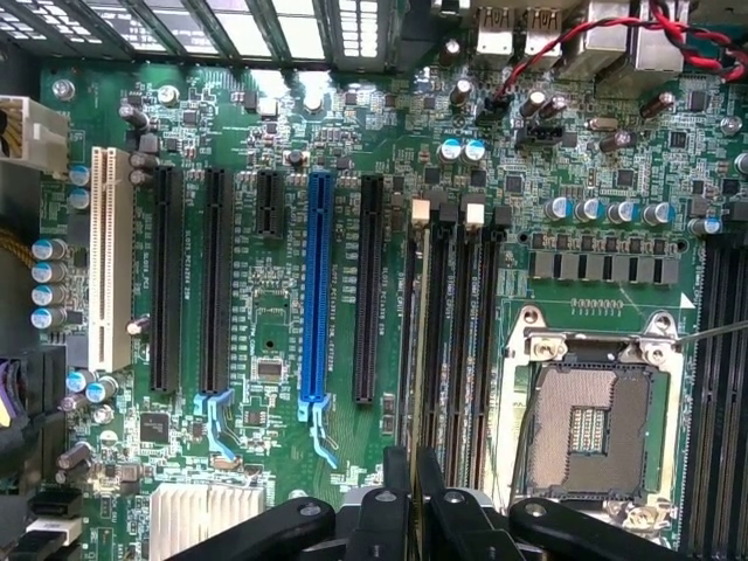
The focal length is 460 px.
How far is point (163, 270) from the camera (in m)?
0.18
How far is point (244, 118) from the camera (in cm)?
18.7
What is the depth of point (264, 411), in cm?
19.3
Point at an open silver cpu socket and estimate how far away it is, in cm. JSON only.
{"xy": [584, 433], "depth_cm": 19.3}
